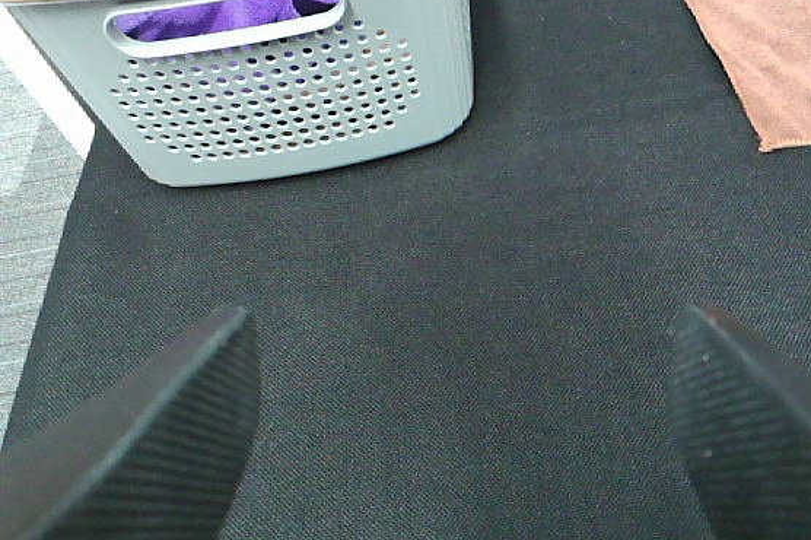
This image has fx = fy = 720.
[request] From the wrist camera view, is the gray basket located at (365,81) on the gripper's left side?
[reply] Yes
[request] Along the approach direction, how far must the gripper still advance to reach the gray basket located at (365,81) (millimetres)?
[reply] 304 mm
